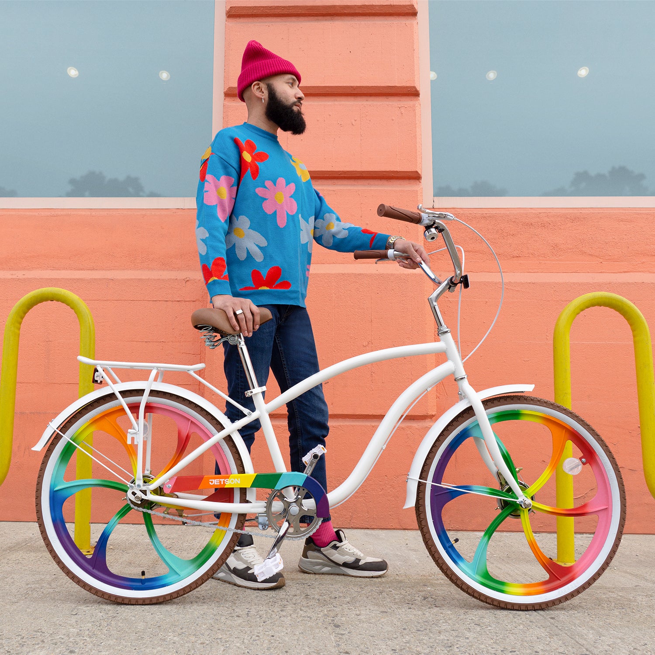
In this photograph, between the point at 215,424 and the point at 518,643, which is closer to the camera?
the point at 518,643

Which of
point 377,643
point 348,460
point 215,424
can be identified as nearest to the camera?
point 377,643

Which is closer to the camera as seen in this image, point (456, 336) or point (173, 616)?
point (173, 616)

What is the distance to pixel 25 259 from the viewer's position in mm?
3057

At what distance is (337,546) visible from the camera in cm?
209

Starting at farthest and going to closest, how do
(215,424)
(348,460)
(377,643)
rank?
(348,460) > (215,424) > (377,643)

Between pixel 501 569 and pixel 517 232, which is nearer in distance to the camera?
pixel 501 569

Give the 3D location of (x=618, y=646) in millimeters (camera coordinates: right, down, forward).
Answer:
(758, 830, 1430)

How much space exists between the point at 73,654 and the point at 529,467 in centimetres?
222

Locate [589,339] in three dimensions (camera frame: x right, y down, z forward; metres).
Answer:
(1.39, 0.07, 2.91)

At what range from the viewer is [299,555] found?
7.62 feet

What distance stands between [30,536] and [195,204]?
194 cm

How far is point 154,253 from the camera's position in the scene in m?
3.06

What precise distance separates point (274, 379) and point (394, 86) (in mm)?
1756

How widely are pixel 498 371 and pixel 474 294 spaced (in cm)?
43

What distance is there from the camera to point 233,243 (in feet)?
6.50

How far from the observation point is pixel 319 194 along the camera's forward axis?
7.41 feet

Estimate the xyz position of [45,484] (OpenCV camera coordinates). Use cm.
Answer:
(-90, 50, 176)

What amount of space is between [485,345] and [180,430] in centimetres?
174

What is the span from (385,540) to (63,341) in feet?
6.41

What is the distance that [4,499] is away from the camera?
286 cm

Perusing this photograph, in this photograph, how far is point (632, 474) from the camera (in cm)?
281

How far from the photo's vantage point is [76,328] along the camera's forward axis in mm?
2949
